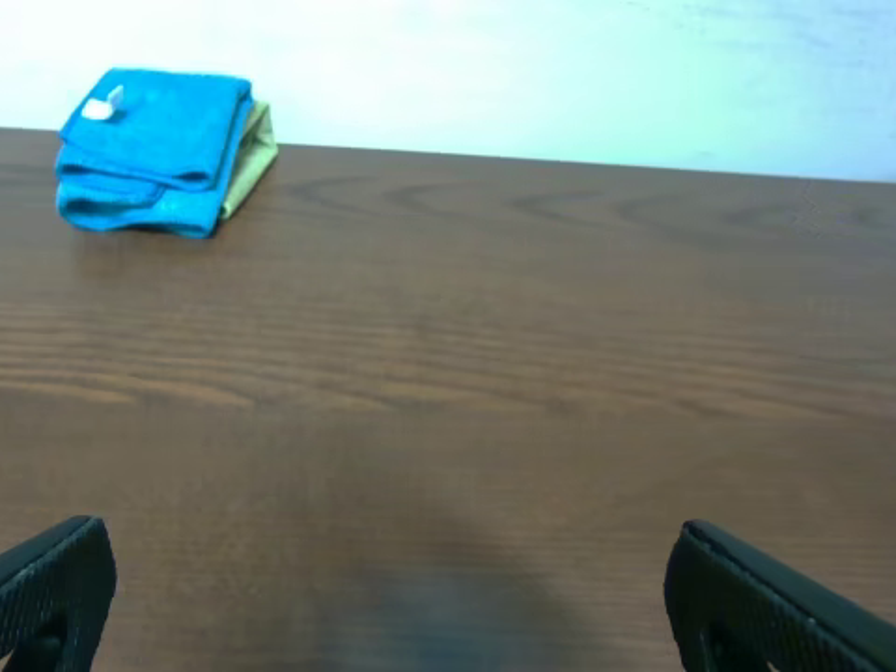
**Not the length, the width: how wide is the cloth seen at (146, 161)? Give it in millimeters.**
A gripper closing on the cloth seen at (146, 161) needs an opening of about 120 millimeters.

